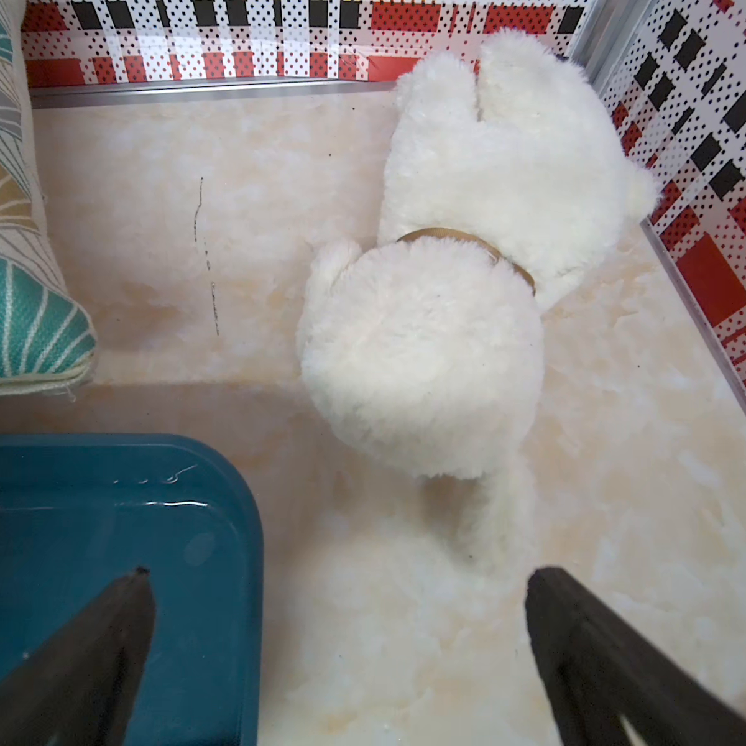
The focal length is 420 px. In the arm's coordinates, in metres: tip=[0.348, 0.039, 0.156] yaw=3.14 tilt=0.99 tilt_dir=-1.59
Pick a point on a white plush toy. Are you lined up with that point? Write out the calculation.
White plush toy: pixel (507, 166)
Where the gripper would land, going straight down: (331, 619)
Gap right in the image ≈ 0.087 m
Gap up in the image ≈ 0.188 m
Image right, in the arm's axes = (cos(yaw), sin(yaw)) = (cos(3.14), sin(3.14)) = (-1.000, 0.002)
Image up, in the arm's axes = (-sin(yaw), cos(yaw)) = (-0.002, -1.000)
Move = gap right * image right + gap up * image up = 0.087 * (-1.000, 0.002) + 0.188 * (-0.002, -1.000) = (-0.087, -0.188) m
Goal = tip + move = (0.348, 0.039) + (-0.087, -0.188) = (0.261, -0.149) m
Distance to move = sqrt((-0.087)^2 + (-0.188)^2) = 0.207 m
Lined up (within 0.02 m)? 0.207 >= 0.02, so no
